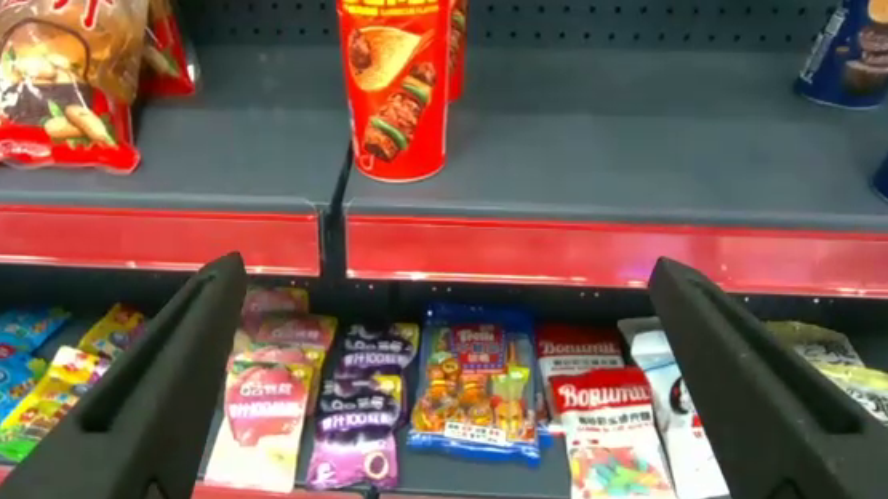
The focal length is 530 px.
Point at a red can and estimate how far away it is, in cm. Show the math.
Location: (397, 88)
Opposite edges: (346, 91), (447, 91)
Apparent span = 447 − 346 = 101 px
Physical span ≈ 6.2 cm
Depth = focal length × physical span ÷ apparent span = 530 × 6.2 ÷ 101 = 32.5 cm
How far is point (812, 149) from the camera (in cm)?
38.3
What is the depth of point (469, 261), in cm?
33.2
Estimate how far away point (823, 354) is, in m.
0.740
